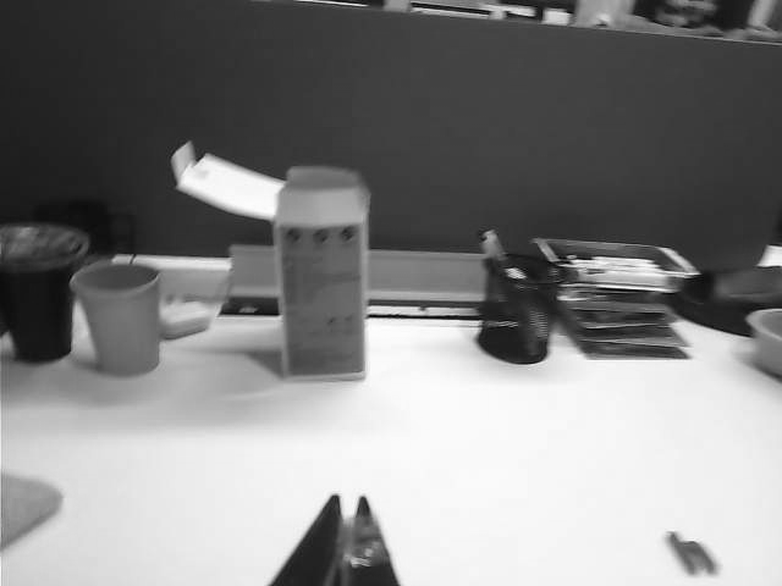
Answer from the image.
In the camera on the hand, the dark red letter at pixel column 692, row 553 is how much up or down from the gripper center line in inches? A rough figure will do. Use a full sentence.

The gripper-frame vertical offset from the gripper line to the dark red letter at pixel column 692, row 553 comes out to 10 inches down.

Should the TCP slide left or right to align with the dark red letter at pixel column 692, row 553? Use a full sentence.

Relative to the end effector, the dark red letter at pixel column 692, row 553 falls on the right.

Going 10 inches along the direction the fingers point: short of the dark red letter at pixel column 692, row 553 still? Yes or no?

No

